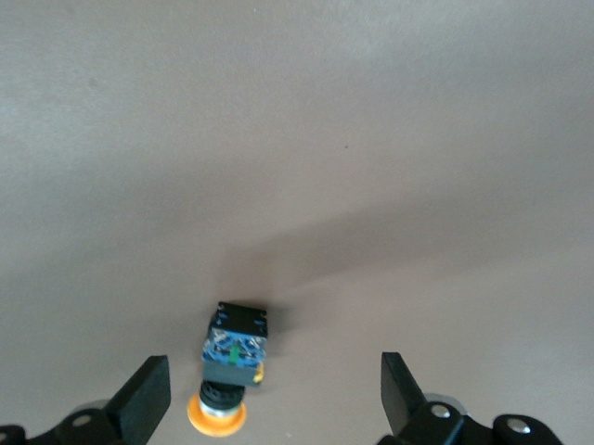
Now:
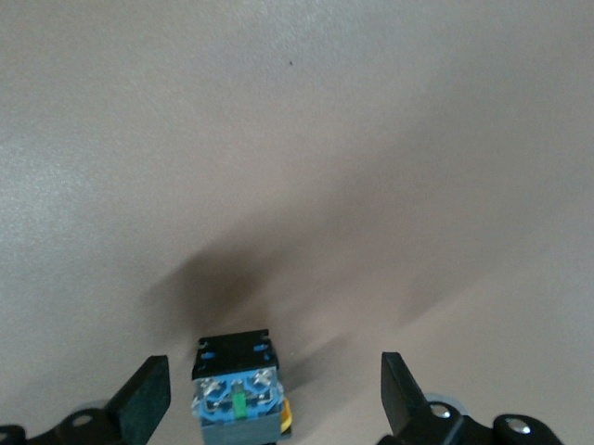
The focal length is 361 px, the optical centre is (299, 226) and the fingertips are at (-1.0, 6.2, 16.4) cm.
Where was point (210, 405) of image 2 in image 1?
[215, 348]
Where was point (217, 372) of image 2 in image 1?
[227, 328]
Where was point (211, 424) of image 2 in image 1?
[211, 360]
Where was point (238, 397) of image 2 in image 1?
[235, 349]
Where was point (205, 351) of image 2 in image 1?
[221, 312]
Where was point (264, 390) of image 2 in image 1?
[253, 351]
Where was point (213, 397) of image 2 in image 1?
[219, 344]
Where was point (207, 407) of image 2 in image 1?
[213, 348]
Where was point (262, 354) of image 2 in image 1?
[259, 327]
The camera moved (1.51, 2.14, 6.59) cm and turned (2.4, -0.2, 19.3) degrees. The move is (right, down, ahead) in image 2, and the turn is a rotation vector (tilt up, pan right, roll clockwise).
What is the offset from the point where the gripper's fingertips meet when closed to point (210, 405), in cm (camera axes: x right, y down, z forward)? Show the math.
In image 1: (215, 348)
Lens distortion: small
Corrected for the turn = (215, 348) rotated by (-2.4, 0.2, -19.3) degrees = (263, 386)
Shift in x = 263 - 210 = 53 px
Pixels from centre = 263 - 299 = -36 px
Depth = (focal length * move right - pixels from centre * move ahead) / shift = (361 * 1.51 - (-36) * 6.59) / 53 = (545.11 - (-237.24)) / 53 = 782.35 / 53 = 14.8 cm
Right of the camera = (x - centre x) * depth / focal length = (210 - 299) * 14.8 / 361 = -3.6 cm
Down from the camera = (y - centre y) * depth / focal length = (405 - 226) * 14.8 / 361 = 7.3 cm
From the fingertips = (right, down, depth) - fingertips = (-3.6, 7.3, 14.8) - (-1.0, 6.2, 16.4) = (-2.6, 1.1, -1.6) cm
Between the fingers? maybe
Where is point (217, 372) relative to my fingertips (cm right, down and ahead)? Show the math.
In image 1: (227, 328)
Lens distortion: small
Corrected for the turn = (227, 328) rotated by (-2.4, 0.2, -19.3) degrees = (268, 362)
Shift in x = 268 - 217 = 51 px
Pixels from centre = 268 - 299 = -31 px
Depth = (focal length * move right - pixels from centre * move ahead) / shift = (361 * 1.51 - (-31) * 6.59) / 51 = (545.11 - (-204.29)) / 51 = 749.4 / 51 = 14.7 cm
Right of the camera = (x - centre x) * depth / focal length = (217 - 299) * 14.7 / 361 = -3.3 cm
Down from the camera = (y - centre y) * depth / focal length = (372 - 226) * 14.7 / 361 = 5.9 cm
From the fingertips = (right, down, depth) - fingertips = (-3.3, 5.9, 14.7) - (-1.0, 6.2, 16.4) = (-2.3, -0.3, -1.7) cm
Between the fingers? maybe
